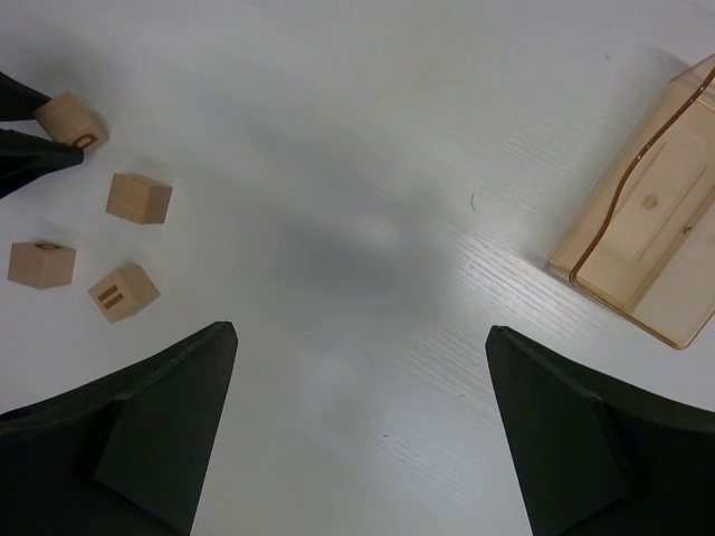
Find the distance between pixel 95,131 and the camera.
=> around 31.9 cm
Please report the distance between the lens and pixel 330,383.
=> around 34.3 cm
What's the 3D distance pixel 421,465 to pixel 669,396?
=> around 18.9 cm
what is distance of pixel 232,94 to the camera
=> around 32.3 cm
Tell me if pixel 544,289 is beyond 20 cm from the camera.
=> yes
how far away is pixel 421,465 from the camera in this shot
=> around 34.3 cm
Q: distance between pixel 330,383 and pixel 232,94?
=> around 23.1 cm
